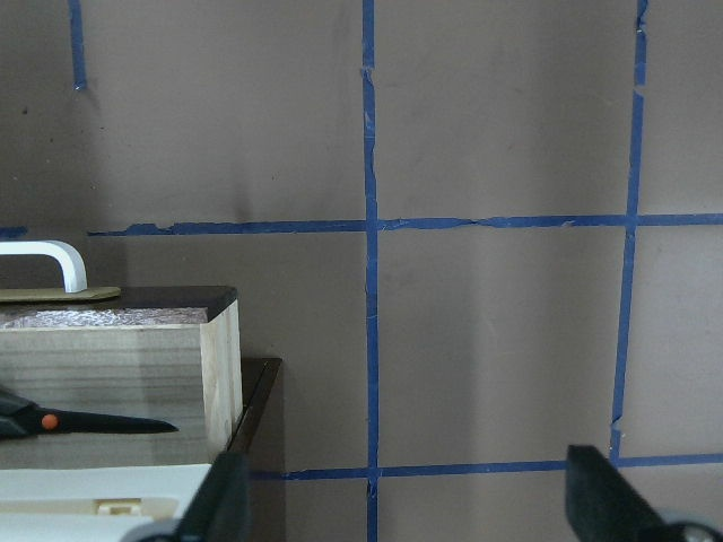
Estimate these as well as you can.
Estimate depth: the point at (327, 282). Round it. Reply in plain English. That's 48 cm.
Quick one: depth of the point at (105, 281)? Round it. Reply in plain English. 47 cm, roughly.
Estimate, in the real 3D scene, the distance from the point at (505, 491) to the point at (327, 282). Round it. Reply in plain English. Around 27 cm, point to point.
Which is the more distant of the point at (77, 472) and the point at (272, 177)? Reply in plain English. The more distant is the point at (272, 177).
If I'm looking through this camera, how far away is the point at (502, 46)? Round it. Reply in plain English. 45 cm, roughly.
What distance separates the point at (505, 491) from the camera? Round it. Reply in plain English. Its depth is about 52 cm.
Depth to the point at (588, 405), please. Round it. Reply in plain English. About 51 cm.
How far does the point at (588, 405) sit from the point at (77, 472)? Round it. Reply in plain English. 43 cm
